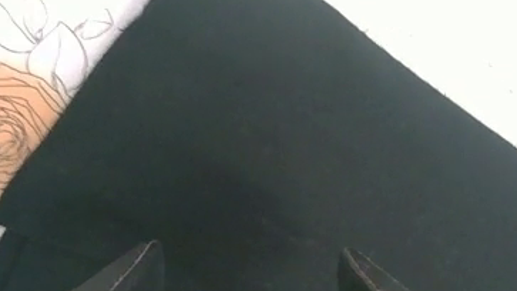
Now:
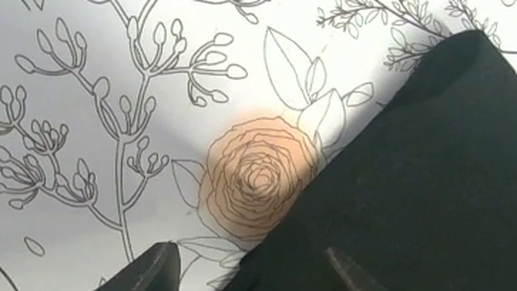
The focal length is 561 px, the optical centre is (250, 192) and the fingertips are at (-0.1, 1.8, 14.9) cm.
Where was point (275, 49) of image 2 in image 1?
out of view
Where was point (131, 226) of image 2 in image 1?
out of view
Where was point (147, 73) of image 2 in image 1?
out of view
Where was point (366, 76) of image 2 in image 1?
[97, 1]
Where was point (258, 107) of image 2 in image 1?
out of view
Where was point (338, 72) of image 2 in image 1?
[59, 2]
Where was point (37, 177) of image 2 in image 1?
out of view
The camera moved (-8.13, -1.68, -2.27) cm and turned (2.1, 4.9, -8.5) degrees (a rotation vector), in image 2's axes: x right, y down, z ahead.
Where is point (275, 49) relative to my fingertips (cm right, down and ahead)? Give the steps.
In image 1: out of view, so can't triangulate
Estimated depth ≈ 15.9 cm
Right of the camera = (x - centre x) × depth / focal length = (275 - 250) × 15.9 / 561 = 0.7 cm
Down from the camera = (y - centre y) × depth / focal length = (49 - 192) × 15.9 / 561 = -4.1 cm
Offset = (right, down, depth) - fingertips = (0.7, -4.1, 15.9) - (-0.1, 1.8, 14.9) = (0.8, -5.9, 1.0) cm
Would closing now pinch that exact spot? no
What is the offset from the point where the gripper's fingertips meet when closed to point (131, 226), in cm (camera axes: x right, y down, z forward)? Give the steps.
In image 1: out of view, so can't triangulate
Estimated depth ≈ 16.2 cm
Right of the camera = (x - centre x) × depth / focal length = (131 - 250) × 16.2 / 561 = -3.4 cm
Down from the camera = (y - centre y) × depth / focal length = (226 - 192) × 16.2 / 561 = 1.0 cm
Offset = (right, down, depth) - fingertips = (-3.4, 1.0, 16.2) - (-0.1, 1.8, 14.9) = (-3.3, -0.8, 1.3) cm
Would closing now pinch that exact spot? maybe
